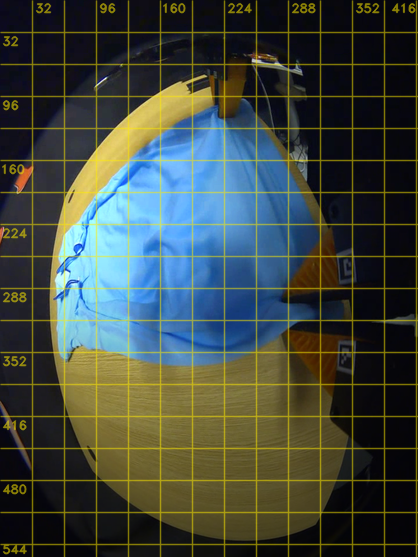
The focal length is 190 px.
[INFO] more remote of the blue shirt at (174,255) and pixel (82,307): pixel (82,307)
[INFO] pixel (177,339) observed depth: 165 mm
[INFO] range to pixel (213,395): 153 mm
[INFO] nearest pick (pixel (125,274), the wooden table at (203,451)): the wooden table at (203,451)
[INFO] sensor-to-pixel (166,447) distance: 160 mm
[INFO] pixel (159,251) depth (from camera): 190 mm
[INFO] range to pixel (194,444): 148 mm
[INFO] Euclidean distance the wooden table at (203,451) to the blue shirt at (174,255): 222 mm
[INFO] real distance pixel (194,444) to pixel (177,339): 132 mm
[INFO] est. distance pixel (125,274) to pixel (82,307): 145 mm
